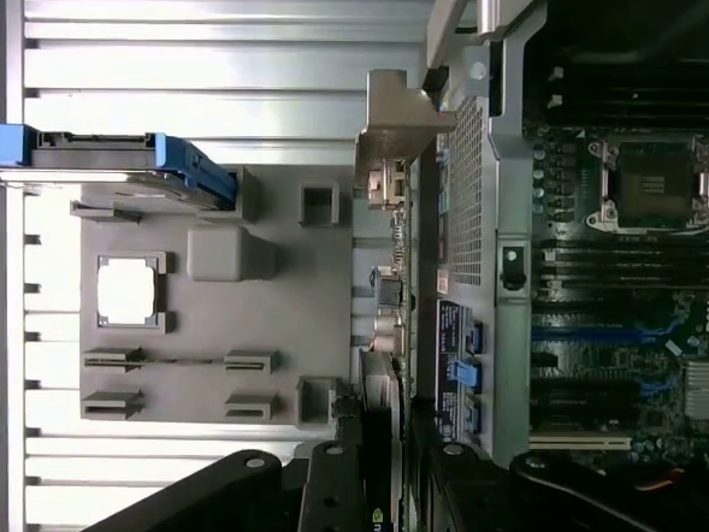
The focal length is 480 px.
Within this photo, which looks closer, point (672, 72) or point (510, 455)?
point (510, 455)

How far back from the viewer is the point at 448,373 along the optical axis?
1.204ft

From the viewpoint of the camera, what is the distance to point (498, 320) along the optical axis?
0.216 m

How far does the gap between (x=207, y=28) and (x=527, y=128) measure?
10.62 inches

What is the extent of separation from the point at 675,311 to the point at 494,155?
251 mm

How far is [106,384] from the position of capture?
0.383 meters

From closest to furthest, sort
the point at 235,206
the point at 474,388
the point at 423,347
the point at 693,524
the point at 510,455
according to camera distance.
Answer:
1. the point at 693,524
2. the point at 510,455
3. the point at 474,388
4. the point at 235,206
5. the point at 423,347

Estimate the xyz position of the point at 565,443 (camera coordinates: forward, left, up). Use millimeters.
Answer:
(354, -160, -135)

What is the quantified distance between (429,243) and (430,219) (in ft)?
0.061

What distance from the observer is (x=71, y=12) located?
1.291 ft

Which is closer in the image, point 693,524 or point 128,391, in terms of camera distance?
point 693,524

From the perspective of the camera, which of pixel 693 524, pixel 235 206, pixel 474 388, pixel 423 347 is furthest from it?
pixel 423 347

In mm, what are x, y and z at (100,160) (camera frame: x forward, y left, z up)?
(232, 124, 51)

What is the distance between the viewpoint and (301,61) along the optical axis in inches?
15.27

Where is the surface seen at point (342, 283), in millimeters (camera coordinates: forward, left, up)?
(383, 10, -14)

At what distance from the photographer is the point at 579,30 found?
322 millimetres

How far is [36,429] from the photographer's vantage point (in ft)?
1.292

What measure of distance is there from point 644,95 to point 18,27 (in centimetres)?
50.7

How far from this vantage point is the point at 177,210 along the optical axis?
355 millimetres

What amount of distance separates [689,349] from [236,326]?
358 millimetres

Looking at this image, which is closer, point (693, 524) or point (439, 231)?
point (693, 524)

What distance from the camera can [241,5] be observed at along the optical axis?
389 millimetres

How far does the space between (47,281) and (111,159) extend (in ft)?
0.720
